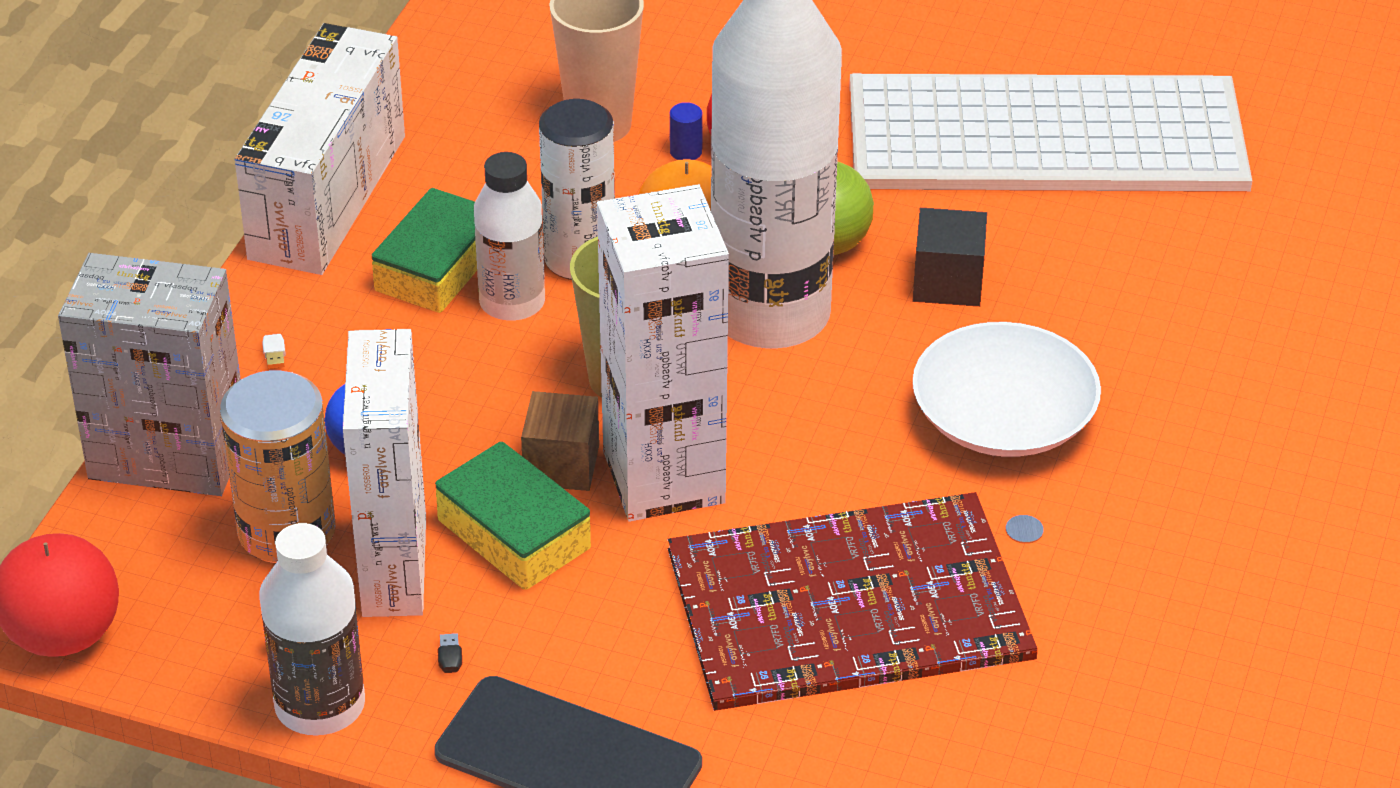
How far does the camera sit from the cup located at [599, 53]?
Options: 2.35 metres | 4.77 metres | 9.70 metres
2.35 metres
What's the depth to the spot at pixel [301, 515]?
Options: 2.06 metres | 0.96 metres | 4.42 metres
2.06 metres
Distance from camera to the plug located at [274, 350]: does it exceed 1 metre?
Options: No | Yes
Yes
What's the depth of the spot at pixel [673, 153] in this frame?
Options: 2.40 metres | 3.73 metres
2.40 metres
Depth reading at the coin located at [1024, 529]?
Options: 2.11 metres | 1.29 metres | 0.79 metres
2.11 metres
